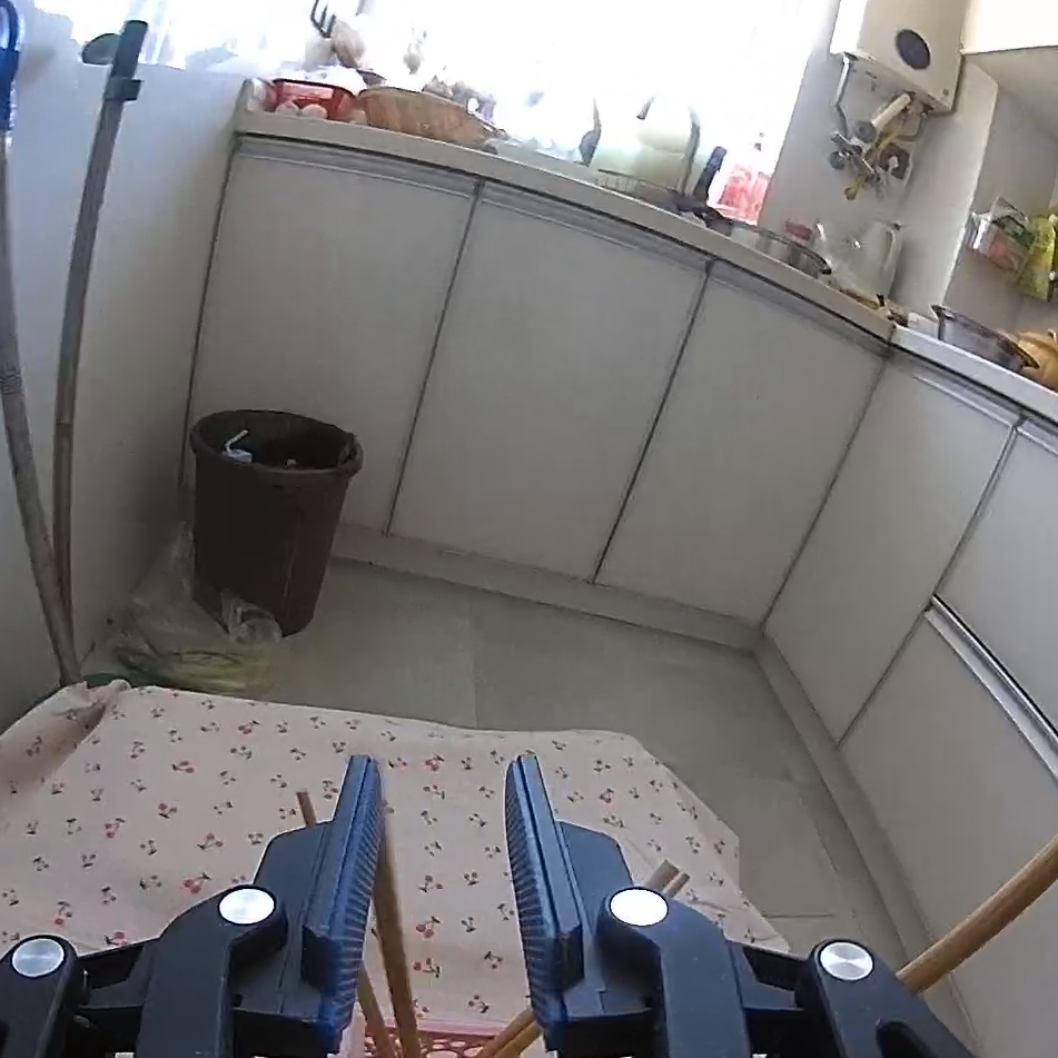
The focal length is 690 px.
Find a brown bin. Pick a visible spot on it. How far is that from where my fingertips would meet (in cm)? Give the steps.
Where the fingertips would meet: pixel (446, 789), depth ≈ 13.1 cm
Brown bin: pixel (265, 513), depth ≈ 91.3 cm
Forward = object depth - fingertip depth = 91.3 - 13.1 = 78.2 cm
Right of the fingertips ≈ -25.0 cm
Down from the fingertips ≈ -16.7 cm
Total distance = √(forward² + right² + down²) = √(78.2² + (-25.0)² + (-16.7)²) = 83.8 cm
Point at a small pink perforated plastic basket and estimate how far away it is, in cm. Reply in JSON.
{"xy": [450, 1045], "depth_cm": 27.4}
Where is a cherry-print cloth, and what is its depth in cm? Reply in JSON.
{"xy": [116, 804], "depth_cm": 43.1}
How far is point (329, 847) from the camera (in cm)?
9.2
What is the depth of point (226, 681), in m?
0.93
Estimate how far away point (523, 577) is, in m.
1.31
